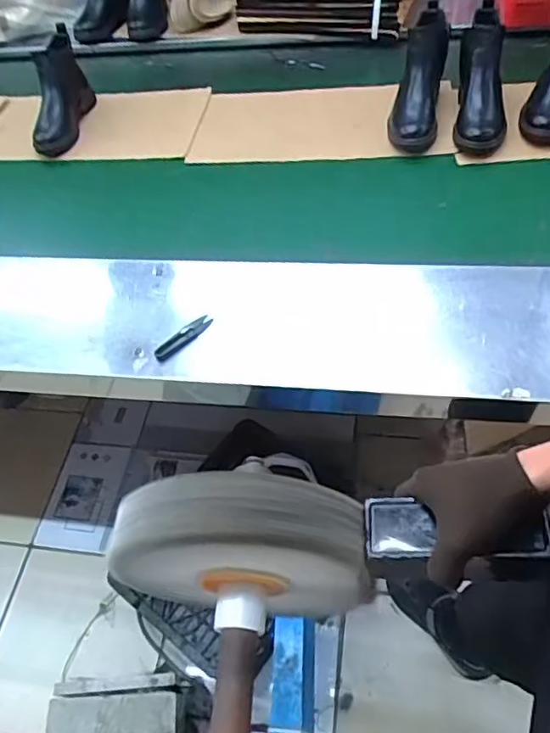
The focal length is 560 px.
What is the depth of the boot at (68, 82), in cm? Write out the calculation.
Edge pixels: (63, 23), (61, 155)
True span ~ 27.1 cm
Apparent span = sqrt((63 - 61)**2 + (155 - 23)**2) = 132 px
Depth = focal length * true span / apparent span = 560 * 27.1 / 132 = 115.0 cm
